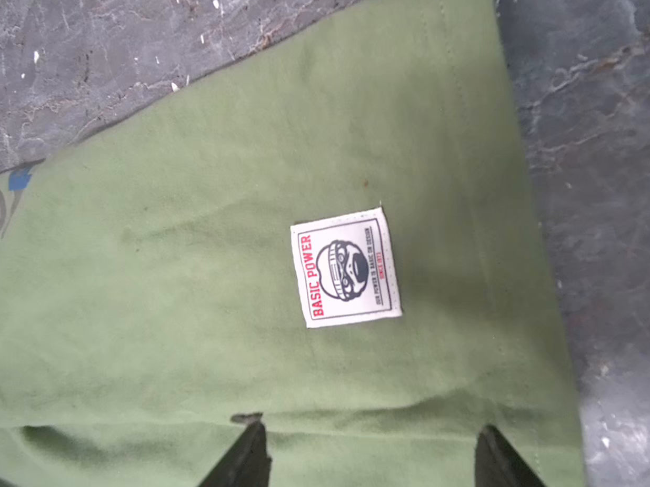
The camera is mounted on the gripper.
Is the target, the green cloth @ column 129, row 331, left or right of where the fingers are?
Left.
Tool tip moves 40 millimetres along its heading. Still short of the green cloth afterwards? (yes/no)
Yes.
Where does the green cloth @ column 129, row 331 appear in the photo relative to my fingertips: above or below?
Above.
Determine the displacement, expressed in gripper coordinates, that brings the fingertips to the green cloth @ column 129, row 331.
120 millimetres left, 30 millimetres down, 76 millimetres forward.
